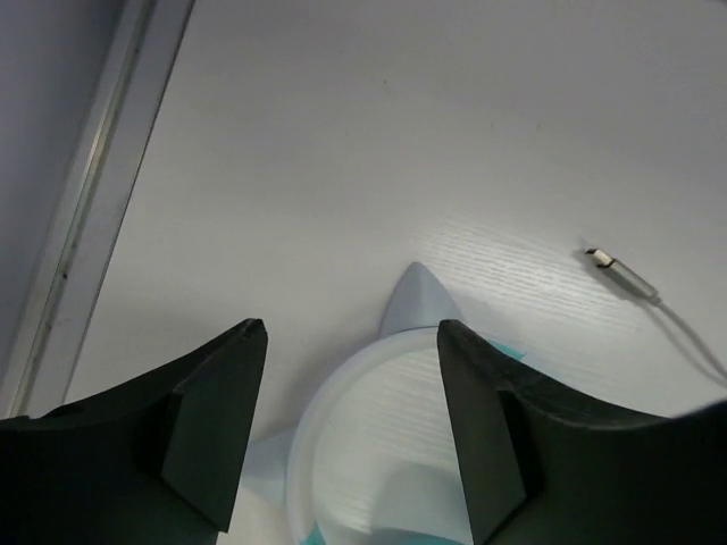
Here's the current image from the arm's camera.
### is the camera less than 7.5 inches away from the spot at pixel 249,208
nope

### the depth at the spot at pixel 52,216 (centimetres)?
27.7 centimetres

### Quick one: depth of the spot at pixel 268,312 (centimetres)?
26.6 centimetres

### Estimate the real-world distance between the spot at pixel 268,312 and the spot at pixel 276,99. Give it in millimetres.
129 millimetres

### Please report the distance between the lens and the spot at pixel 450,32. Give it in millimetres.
276 millimetres

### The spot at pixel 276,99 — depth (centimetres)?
26.8 centimetres

